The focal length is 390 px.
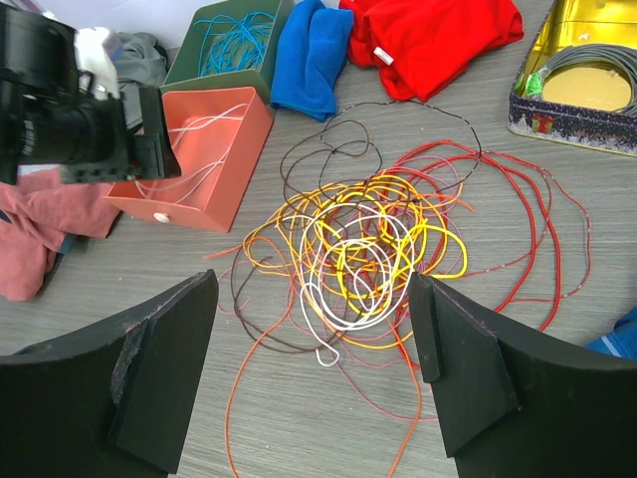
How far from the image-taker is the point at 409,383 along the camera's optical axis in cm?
36.0

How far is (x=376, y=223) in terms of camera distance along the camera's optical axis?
44.0 centimetres

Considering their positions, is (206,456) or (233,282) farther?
(233,282)

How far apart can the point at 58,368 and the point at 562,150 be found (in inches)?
18.22

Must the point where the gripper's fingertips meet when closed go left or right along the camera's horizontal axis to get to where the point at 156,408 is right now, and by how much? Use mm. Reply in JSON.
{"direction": "left", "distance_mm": 38}

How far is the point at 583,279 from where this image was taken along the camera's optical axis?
345 millimetres

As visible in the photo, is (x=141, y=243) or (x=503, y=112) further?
(x=141, y=243)

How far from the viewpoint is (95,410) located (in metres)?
0.071

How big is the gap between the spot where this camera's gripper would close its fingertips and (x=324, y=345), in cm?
27.1

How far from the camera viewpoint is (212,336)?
1.502 feet

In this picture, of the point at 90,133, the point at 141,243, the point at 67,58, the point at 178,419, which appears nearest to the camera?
the point at 178,419

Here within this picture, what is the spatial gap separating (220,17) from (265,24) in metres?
0.087

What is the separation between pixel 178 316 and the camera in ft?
0.366

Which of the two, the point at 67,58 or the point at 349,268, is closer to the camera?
the point at 67,58

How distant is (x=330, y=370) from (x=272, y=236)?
18.0 centimetres

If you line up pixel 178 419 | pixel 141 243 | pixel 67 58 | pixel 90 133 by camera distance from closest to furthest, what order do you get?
pixel 178 419 < pixel 67 58 < pixel 90 133 < pixel 141 243

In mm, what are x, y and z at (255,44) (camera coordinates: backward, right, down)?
(-642, -107, -322)

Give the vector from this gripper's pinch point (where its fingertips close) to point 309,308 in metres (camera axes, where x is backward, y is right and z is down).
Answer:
(-0.279, -0.009, 0.058)

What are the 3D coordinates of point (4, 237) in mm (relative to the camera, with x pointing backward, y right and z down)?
(-604, -495, -2)

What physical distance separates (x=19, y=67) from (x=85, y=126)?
0.068 m

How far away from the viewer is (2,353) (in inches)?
22.60

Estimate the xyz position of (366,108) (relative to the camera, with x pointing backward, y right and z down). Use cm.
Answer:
(-52.2, 6.3, -17.5)

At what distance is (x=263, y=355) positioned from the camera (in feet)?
1.394

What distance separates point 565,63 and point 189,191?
50.4 centimetres

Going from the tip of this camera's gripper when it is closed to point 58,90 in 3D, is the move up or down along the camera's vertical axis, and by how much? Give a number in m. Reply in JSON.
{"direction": "up", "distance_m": 0.139}

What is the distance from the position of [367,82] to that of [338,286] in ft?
0.973

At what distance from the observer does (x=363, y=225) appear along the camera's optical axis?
1.460 ft
